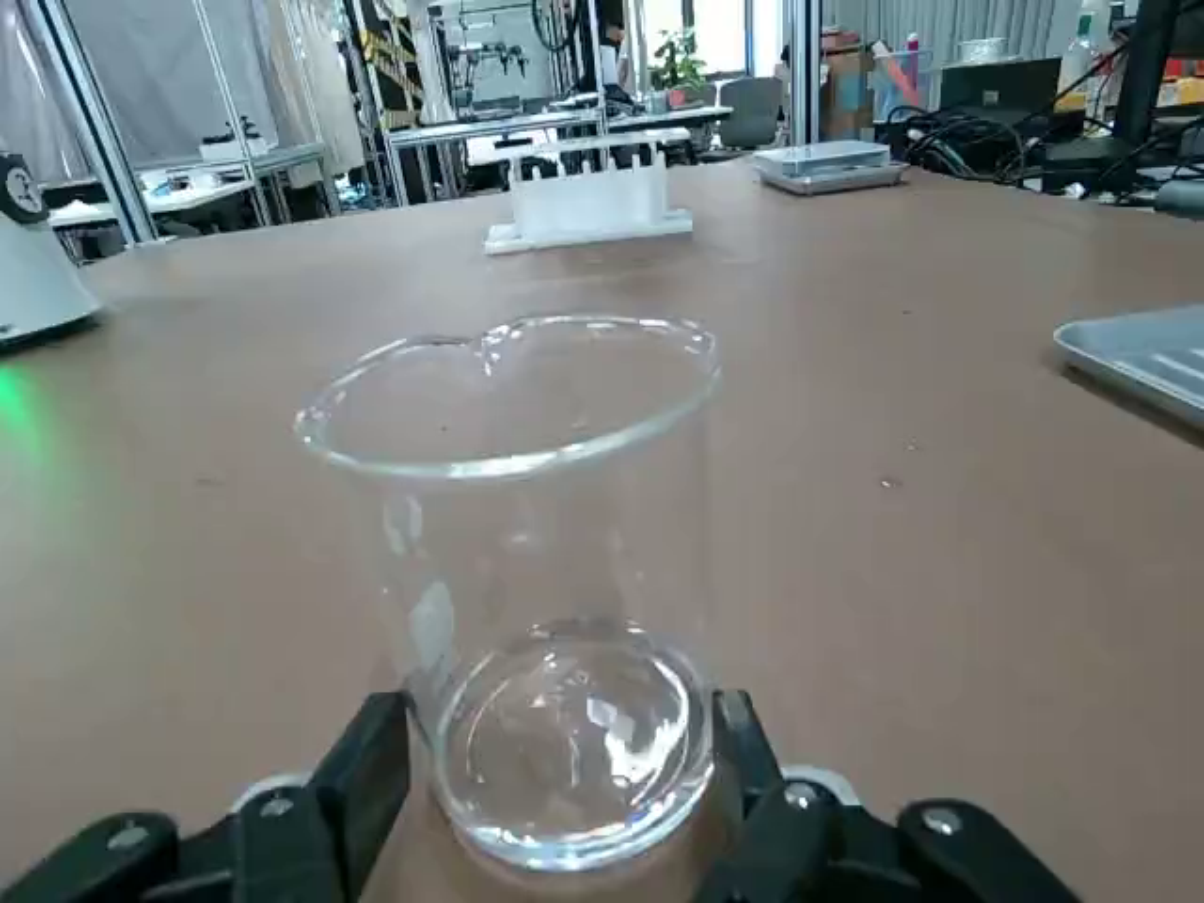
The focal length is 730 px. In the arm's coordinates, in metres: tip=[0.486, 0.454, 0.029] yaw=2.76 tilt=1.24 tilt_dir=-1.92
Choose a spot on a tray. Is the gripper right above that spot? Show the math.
Tray: at (1142, 352)
Where the gripper would land: (572, 752)
Gap right in the image ~ 0.261 m
Gap up in the image ~ 0.210 m
Image right, in the arm's axes = (cos(yaw), sin(yaw)) = (cos(2.76), sin(2.76)) = (-0.928, 0.372)
Image up, in the arm's axes = (-sin(yaw), cos(yaw)) = (-0.372, -0.928)
Move = gap right * image right + gap up * image up = 0.261 * (-0.928, 0.372) + 0.210 * (-0.372, -0.928) = (-0.320, -0.098) m
New position = tip + move = (0.486, 0.454) + (-0.320, -0.098) = (0.166, 0.356) m
Distance to move = sqrt((-0.320)**2 + (-0.098)**2) = 0.335 m
Lined up (within 0.02 m)? 0.335 >= 0.02, so no
